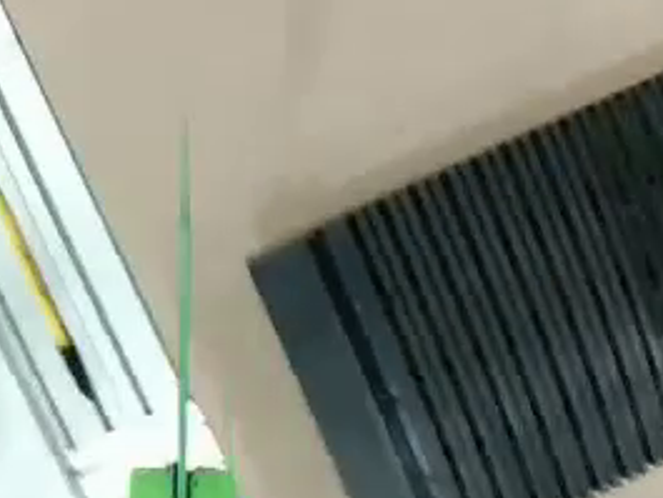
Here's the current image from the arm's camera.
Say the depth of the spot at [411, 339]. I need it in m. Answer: About 0.423 metres
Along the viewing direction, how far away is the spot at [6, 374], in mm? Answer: About 558 millimetres
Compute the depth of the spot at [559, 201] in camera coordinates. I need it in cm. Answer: About 42.2 centimetres
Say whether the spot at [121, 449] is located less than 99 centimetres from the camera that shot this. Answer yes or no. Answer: Yes
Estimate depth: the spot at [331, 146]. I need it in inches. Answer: About 17.1 inches
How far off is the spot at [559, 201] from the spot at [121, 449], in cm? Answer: About 33.6 centimetres
